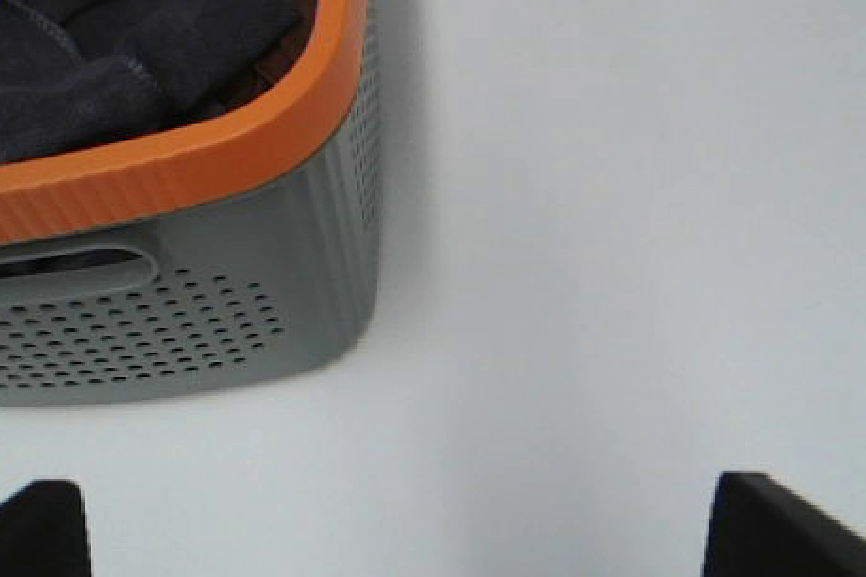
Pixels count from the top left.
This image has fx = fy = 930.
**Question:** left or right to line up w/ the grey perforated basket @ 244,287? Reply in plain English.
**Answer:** To center on the grey perforated basket @ 244,287, the arm must translate left.

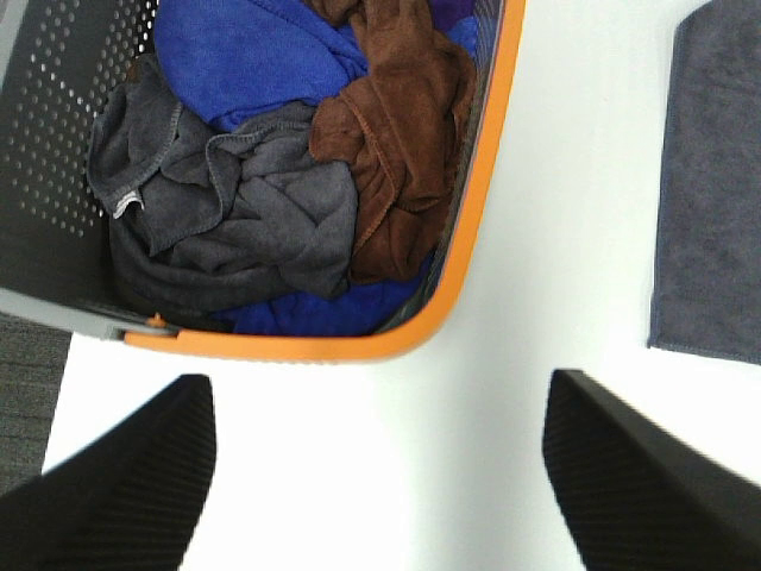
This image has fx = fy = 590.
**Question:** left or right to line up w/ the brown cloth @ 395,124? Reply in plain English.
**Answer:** To center on the brown cloth @ 395,124, the arm must translate right.

